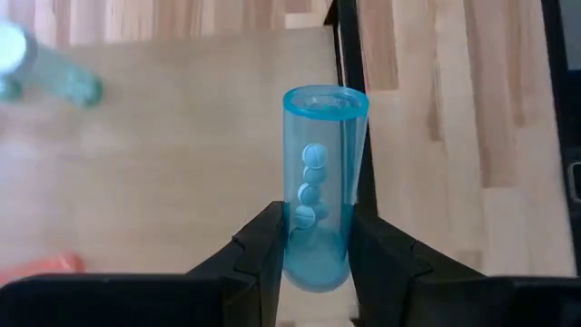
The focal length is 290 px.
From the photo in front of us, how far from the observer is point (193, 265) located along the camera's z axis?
18.7 cm

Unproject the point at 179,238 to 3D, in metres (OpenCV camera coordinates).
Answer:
(-0.073, 0.047, 0.189)

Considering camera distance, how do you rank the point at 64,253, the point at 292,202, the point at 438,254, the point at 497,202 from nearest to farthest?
the point at 438,254 → the point at 292,202 → the point at 64,253 → the point at 497,202

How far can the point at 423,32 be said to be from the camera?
1.160 feet

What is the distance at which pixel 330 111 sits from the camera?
0.262ft

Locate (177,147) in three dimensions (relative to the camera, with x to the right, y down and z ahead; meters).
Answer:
(-0.077, -0.012, 0.195)

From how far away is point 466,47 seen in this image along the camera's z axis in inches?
13.84

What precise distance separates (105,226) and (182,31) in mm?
265

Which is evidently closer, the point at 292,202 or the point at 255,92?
the point at 292,202

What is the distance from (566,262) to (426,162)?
0.628ft

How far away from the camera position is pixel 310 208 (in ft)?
0.29

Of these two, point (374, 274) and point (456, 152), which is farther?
point (456, 152)

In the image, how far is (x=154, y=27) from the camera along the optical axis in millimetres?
358

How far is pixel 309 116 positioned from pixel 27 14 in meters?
0.47

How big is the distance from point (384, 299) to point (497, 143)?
13.83 inches

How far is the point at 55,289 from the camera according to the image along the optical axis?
0.03 metres

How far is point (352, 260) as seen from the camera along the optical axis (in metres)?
0.09

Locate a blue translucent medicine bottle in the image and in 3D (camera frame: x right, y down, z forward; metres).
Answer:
[323,173], at (0.009, 0.002, 0.083)
